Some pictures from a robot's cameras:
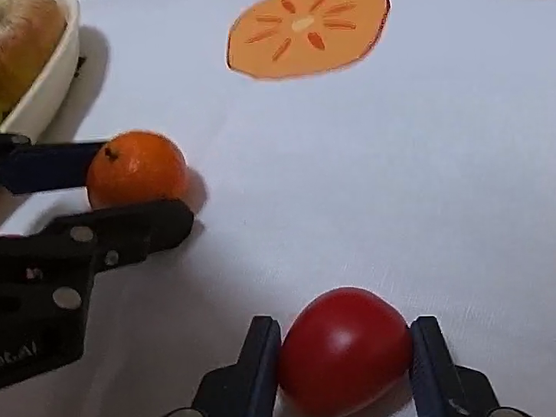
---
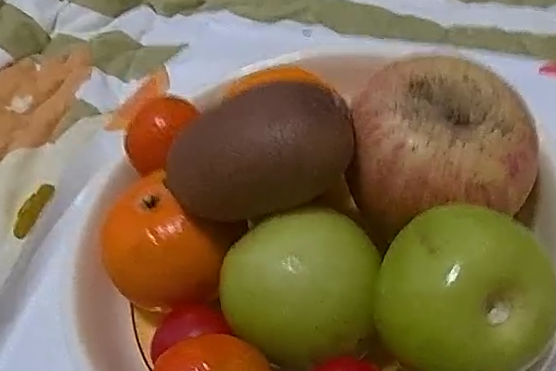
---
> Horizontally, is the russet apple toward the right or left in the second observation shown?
right
